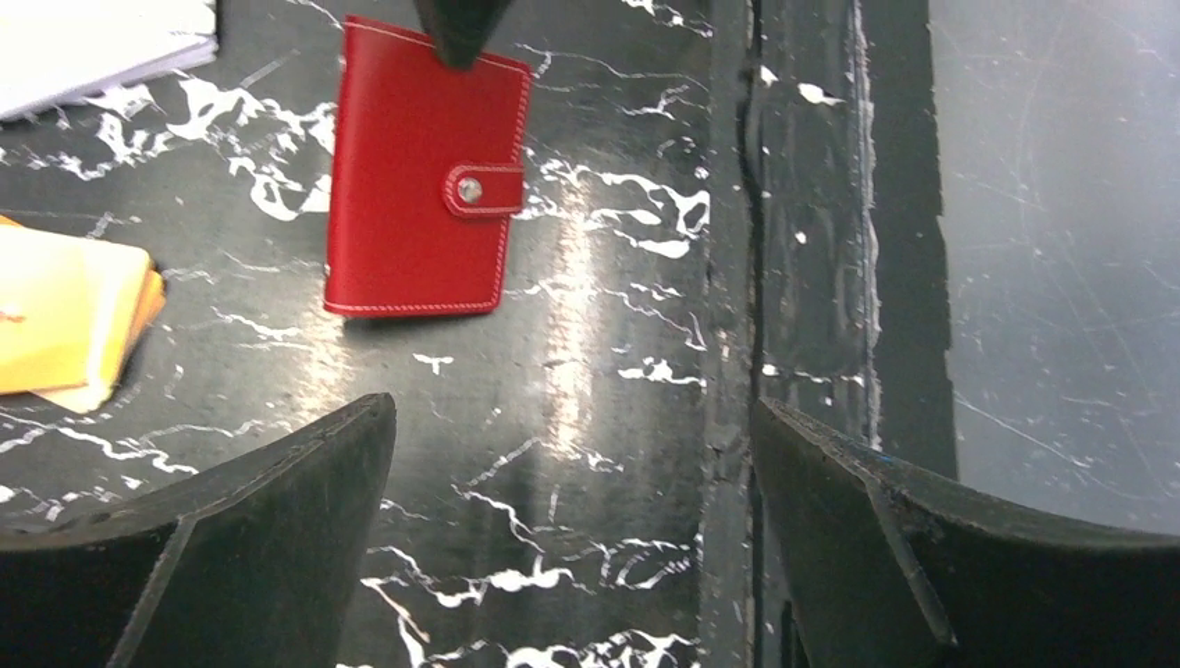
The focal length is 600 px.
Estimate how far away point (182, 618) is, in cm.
7.2
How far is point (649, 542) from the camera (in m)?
0.279
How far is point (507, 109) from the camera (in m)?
0.236
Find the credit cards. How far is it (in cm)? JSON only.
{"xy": [70, 313], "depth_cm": 22.6}
